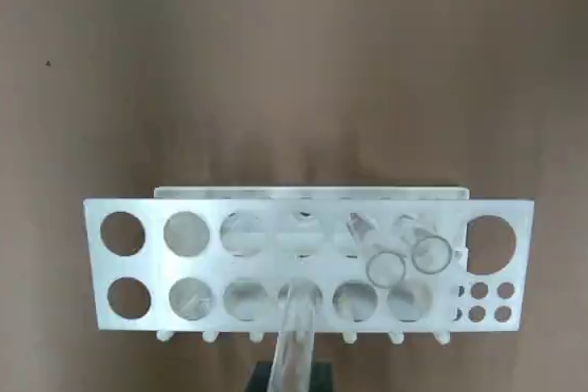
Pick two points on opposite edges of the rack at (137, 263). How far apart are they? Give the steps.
Physical size ~ 22.1 cm
Opposite edges: (91, 265), (527, 265)
Size in the image = 527 - 91 = 436 px
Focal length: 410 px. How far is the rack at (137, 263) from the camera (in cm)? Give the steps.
Depth = focal length * physical size / size in the image = 410 * 22.1 / 436 = 20.8 cm
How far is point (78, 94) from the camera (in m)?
0.28
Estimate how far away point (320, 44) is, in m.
0.27
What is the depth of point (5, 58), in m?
0.28
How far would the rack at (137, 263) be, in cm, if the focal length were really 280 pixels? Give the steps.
Depth = focal length * physical size / size in the image = 280 * 22.1 / 436 = 14.2 cm
